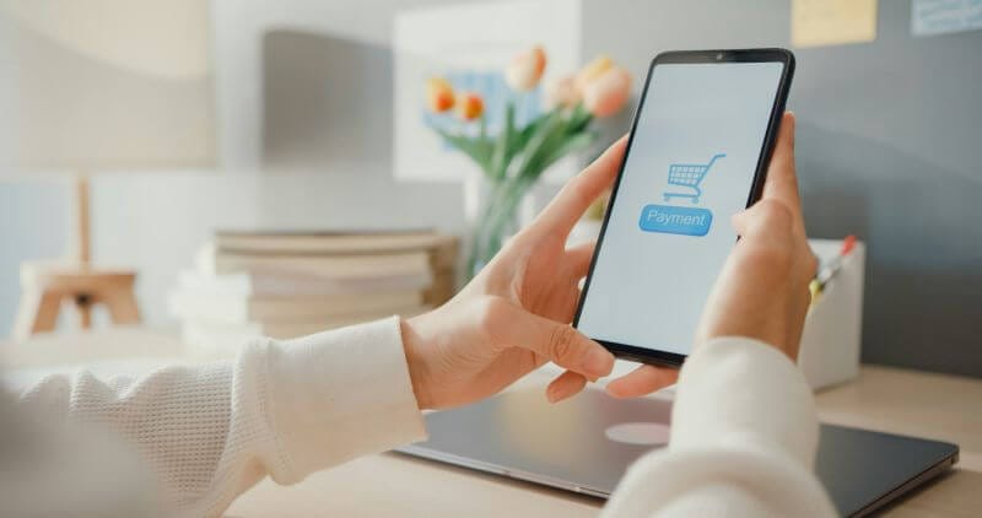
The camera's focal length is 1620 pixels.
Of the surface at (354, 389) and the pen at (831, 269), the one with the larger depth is the pen at (831, 269).
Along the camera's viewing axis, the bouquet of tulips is 131.3 centimetres out.
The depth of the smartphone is 87.7 centimetres.
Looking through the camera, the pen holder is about 107.4 centimetres away.
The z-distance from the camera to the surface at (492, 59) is 139.8 centimetres.
